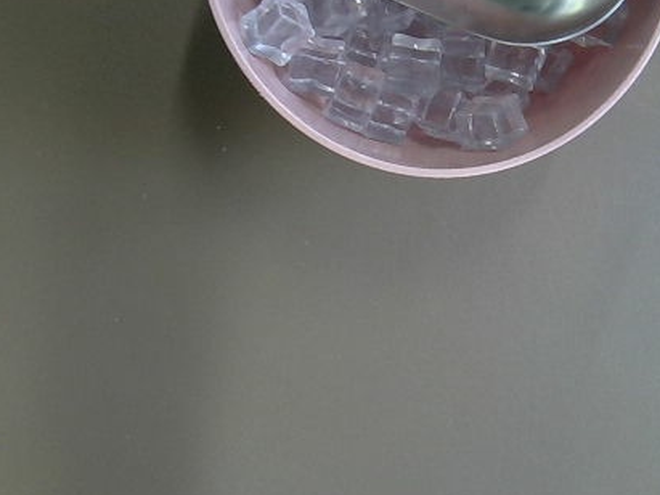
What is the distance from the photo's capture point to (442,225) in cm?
40.0

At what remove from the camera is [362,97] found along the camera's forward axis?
13.58 inches

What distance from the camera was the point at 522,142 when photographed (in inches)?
12.79

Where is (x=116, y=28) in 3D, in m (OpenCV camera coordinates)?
(-0.111, -0.114, 0.387)

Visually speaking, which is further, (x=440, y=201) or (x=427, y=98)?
(x=440, y=201)

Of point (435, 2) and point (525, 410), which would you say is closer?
point (435, 2)

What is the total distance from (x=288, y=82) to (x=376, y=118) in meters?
0.044

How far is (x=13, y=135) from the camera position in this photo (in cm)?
38.9

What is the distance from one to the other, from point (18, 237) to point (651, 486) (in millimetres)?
372

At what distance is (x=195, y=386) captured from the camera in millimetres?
402

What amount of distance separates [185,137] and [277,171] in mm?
51

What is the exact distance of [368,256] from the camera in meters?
0.400

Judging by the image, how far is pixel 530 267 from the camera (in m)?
0.404

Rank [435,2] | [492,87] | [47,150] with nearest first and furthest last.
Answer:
[435,2] → [492,87] → [47,150]

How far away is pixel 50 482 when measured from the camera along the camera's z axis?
15.89 inches

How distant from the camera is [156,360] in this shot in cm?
40.1

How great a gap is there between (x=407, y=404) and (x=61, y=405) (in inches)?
7.32

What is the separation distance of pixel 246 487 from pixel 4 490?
0.425 ft

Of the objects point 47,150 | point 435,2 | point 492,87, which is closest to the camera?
point 435,2

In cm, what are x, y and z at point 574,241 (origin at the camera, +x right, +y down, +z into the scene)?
(13.3, -0.3, 40.3)

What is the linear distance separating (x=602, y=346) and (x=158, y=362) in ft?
0.798

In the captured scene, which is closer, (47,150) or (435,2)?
(435,2)

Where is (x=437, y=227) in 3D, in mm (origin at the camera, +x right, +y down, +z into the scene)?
(58, -11, 400)
